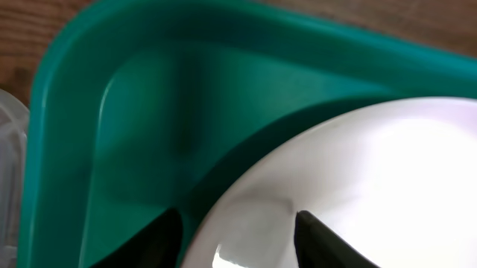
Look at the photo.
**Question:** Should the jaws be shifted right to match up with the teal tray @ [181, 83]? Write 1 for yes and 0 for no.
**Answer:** 0

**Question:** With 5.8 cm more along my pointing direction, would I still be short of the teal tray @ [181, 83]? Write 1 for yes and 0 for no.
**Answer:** 0

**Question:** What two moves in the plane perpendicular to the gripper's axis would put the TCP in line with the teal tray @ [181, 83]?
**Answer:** left by 2.2 cm; up by 4.8 cm

